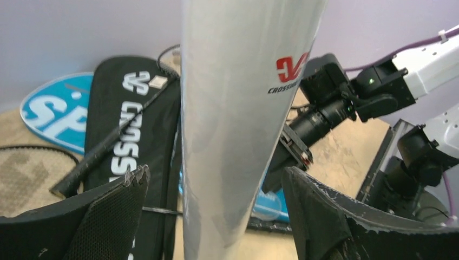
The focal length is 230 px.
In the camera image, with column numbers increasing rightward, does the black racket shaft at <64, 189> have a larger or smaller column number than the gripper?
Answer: Smaller
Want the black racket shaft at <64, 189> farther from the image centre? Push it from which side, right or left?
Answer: Right
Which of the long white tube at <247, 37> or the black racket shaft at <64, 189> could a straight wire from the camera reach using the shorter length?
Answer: The long white tube
